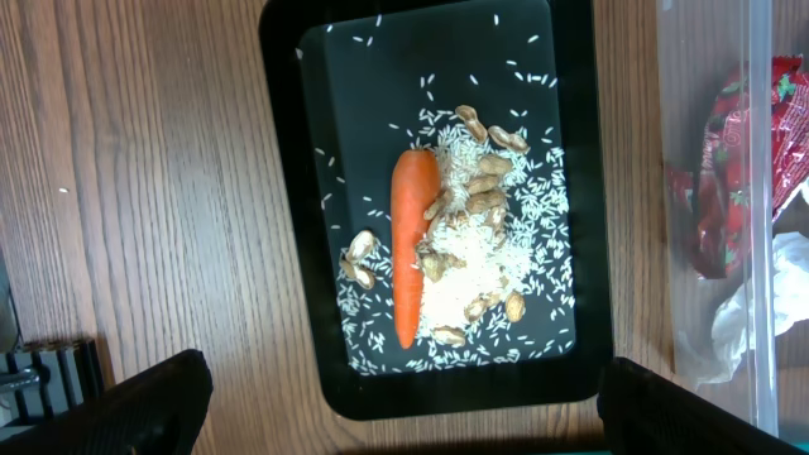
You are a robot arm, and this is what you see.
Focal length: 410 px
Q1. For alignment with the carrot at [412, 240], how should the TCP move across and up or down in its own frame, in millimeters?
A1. right: 5 mm, then down: 50 mm

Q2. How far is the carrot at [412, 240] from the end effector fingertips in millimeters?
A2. approximately 168 mm

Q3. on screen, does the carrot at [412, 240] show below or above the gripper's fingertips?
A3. above

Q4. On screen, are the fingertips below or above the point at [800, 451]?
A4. above

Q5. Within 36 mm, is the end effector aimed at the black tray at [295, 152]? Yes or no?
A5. no

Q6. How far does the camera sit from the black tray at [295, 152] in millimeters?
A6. approximately 275 mm

